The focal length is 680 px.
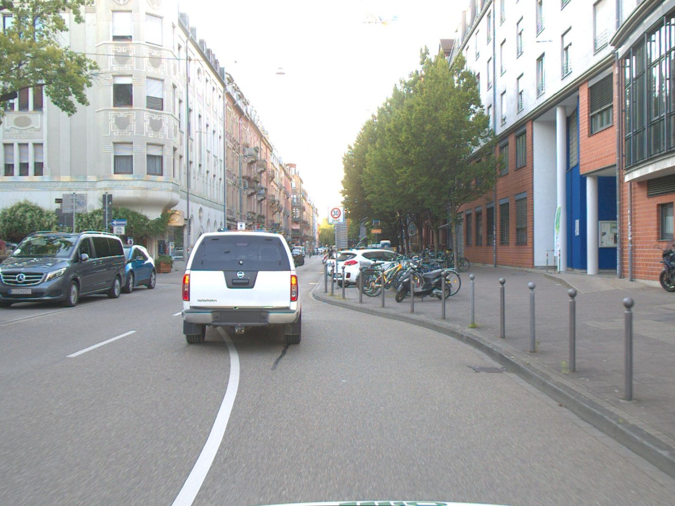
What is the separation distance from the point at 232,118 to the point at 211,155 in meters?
11.5

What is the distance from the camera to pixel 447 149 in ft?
105

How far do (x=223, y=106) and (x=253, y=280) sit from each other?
55.3 metres

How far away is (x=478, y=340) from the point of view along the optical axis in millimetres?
11293

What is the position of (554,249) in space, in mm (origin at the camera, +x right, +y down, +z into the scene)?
(8805, -129, 27386)

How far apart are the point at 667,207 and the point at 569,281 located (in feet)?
11.7

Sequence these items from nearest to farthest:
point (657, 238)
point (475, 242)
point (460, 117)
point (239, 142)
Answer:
1. point (657, 238)
2. point (460, 117)
3. point (475, 242)
4. point (239, 142)

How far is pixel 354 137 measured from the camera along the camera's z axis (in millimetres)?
58797

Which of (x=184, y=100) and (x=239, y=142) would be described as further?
(x=239, y=142)

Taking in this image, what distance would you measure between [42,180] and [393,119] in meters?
20.7

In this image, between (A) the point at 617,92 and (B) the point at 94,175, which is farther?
(B) the point at 94,175

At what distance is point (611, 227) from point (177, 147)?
26.3m

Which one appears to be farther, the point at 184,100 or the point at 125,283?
the point at 184,100

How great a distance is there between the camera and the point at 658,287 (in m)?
19.0

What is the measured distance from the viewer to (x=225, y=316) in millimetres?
9769

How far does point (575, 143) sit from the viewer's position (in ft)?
99.6

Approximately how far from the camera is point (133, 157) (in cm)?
3945

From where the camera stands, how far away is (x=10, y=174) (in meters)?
40.6

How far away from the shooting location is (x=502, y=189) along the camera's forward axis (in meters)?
38.9

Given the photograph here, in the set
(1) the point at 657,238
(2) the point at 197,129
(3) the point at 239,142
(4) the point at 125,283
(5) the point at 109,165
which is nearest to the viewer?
(1) the point at 657,238

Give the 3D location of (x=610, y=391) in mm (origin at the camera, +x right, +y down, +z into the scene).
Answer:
(2762, 1334, 6814)

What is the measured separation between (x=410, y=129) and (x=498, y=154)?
854cm

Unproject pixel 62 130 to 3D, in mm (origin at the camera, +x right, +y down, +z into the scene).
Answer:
(-15935, -6744, 39883)
